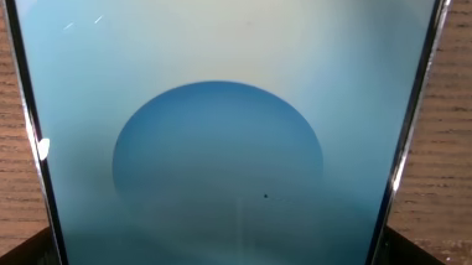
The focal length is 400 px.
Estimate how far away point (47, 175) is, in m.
0.079
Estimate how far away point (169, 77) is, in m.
0.071
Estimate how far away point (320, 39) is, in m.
0.068
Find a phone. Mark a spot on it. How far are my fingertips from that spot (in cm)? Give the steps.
Where the fingertips would meet: at (212, 247), depth ≈ 9.5 cm
Phone: at (224, 34), depth ≈ 6.7 cm
Forward = object depth - fingertip depth = 6.7 - 9.5 = -2.8 cm
Right of the fingertips ≈ 0.2 cm
Down from the fingertips ≈ -4.6 cm
Distance = √(forward² + right² + down²) = √((-2.8)² + 0.2² + (-4.6)²) = 5.4 cm
